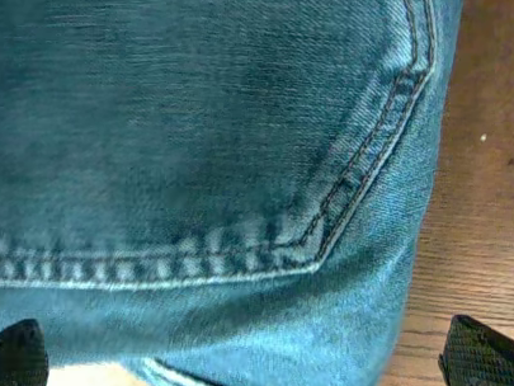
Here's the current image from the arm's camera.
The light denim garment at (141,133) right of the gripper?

No.

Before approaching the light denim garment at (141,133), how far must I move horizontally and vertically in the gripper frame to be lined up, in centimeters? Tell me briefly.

You'd move 2.9 cm left and 3.7 cm up.

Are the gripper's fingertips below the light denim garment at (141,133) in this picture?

Yes.

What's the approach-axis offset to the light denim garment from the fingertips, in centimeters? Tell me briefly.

3.9 cm or so.

